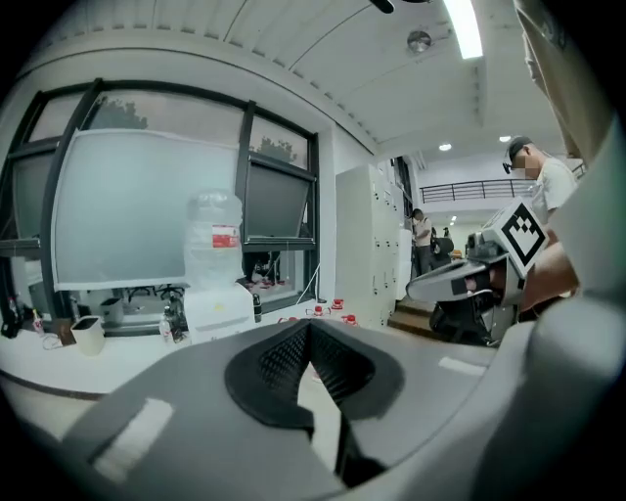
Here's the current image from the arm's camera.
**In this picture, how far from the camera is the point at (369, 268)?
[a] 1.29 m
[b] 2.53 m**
a

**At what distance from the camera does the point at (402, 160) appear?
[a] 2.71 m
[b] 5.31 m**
b

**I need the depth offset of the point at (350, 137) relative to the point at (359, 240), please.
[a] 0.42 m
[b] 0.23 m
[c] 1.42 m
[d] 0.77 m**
a

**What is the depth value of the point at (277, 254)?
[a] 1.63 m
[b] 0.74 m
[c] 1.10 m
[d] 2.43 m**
a

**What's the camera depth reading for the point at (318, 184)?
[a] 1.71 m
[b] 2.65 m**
a

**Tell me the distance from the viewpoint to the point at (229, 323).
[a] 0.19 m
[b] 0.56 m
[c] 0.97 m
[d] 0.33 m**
b

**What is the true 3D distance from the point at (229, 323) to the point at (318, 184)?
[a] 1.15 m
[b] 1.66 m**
b

